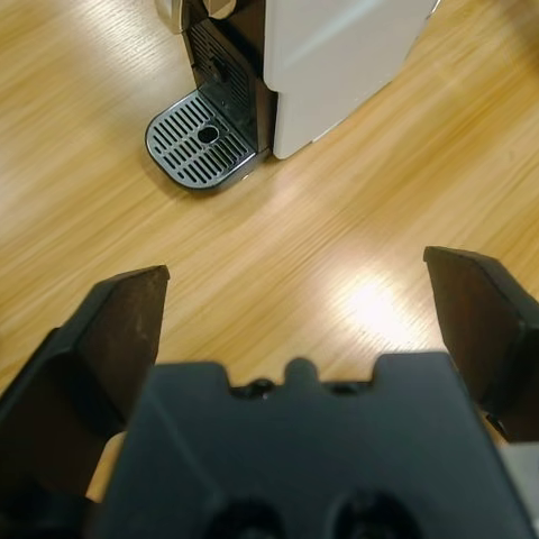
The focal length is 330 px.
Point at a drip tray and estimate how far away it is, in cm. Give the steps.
Position in the image: (191, 140)
Edge pixels: (163, 113), (231, 181)
Size in the image = sqrt((231 - 163)^2 + (181 - 113)^2) = 96 px
Physical size ≈ 8.6 cm
Distance = focal length * physical size / size in the image = 330 * 8.6 / 96 = 29.6 cm
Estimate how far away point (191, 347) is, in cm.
29.5
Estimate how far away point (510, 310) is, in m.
0.077
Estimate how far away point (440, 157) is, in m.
0.359
